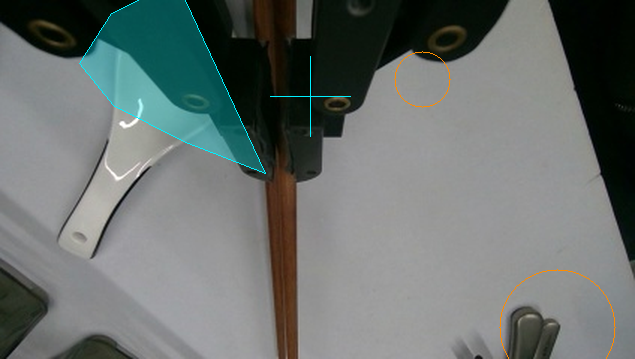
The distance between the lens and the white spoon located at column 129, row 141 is 127 mm.
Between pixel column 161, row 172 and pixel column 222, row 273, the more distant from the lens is pixel column 222, row 273.
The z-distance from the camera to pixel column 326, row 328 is 193 mm.
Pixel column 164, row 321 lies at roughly 180 mm from the camera.
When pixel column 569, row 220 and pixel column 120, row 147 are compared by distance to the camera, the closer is pixel column 120, row 147.
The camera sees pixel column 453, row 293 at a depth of 189 mm.
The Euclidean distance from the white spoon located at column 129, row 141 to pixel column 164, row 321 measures 109 mm.
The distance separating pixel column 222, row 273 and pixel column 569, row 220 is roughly 188 mm.
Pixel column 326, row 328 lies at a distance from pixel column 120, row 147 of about 146 mm.
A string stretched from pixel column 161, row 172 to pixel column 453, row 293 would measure 171 mm.
